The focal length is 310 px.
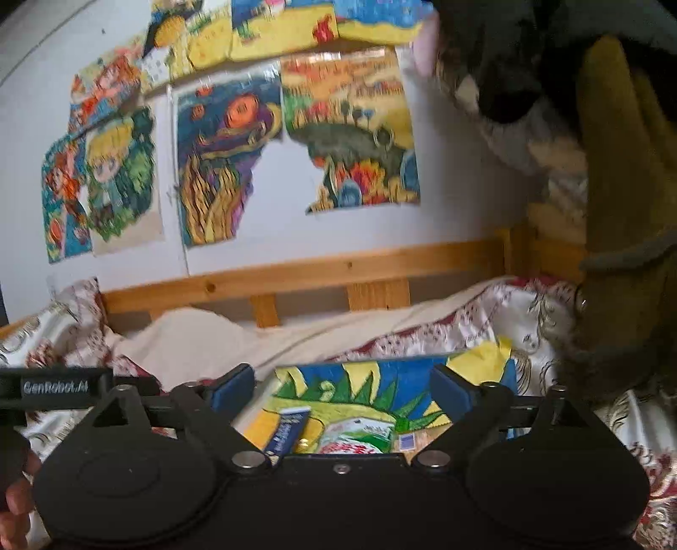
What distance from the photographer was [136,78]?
1.786 ft

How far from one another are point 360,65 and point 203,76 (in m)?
0.367

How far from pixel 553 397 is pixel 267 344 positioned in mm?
520

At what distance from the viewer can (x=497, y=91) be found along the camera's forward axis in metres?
0.244

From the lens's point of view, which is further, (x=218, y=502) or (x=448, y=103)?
(x=448, y=103)

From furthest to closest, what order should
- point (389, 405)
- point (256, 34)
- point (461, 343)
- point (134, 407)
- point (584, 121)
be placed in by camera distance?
point (256, 34), point (461, 343), point (389, 405), point (584, 121), point (134, 407)

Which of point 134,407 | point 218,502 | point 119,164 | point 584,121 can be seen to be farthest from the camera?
point 119,164

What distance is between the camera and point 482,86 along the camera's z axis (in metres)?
0.259

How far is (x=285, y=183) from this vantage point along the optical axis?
2.067 ft

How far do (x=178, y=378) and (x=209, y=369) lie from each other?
0.211 feet

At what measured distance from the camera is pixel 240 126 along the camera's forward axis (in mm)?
600

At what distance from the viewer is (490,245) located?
585 millimetres

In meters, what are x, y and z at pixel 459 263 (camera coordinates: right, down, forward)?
(0.230, -0.056, 0.594)

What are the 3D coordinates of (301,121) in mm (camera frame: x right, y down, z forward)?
(-87, -360, 597)

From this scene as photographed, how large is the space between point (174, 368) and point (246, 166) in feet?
1.439

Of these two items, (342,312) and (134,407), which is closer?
(134,407)

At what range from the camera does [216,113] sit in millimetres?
592

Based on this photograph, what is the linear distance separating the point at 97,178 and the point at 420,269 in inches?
33.43

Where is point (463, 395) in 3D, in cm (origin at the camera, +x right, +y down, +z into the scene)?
(4.1, 3.5, 9.8)

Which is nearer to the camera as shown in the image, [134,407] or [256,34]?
[134,407]

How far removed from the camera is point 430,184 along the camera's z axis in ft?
2.042

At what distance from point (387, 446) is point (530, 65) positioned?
443mm

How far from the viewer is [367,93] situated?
58.0cm
